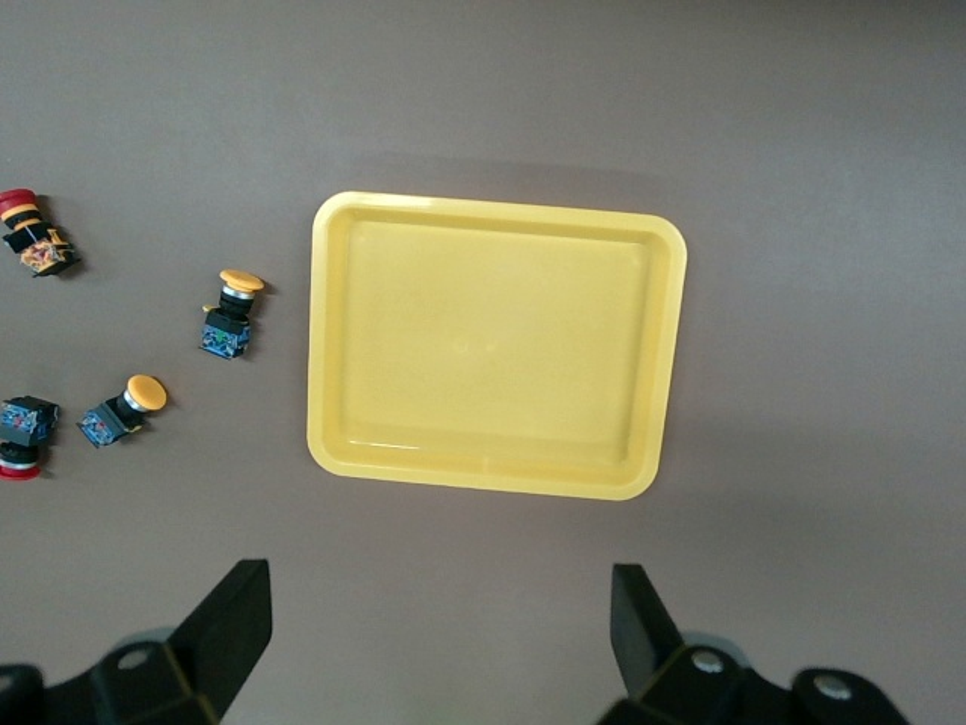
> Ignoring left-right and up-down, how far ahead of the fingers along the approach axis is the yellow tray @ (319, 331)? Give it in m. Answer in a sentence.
Projected onto the approach axis, the distance from the fingertips to the yellow tray @ (319, 331) comes to 0.383 m.
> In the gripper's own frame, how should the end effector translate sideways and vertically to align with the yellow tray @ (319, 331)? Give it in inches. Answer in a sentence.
Move the gripper 5.5 in to the left and 1.8 in up.
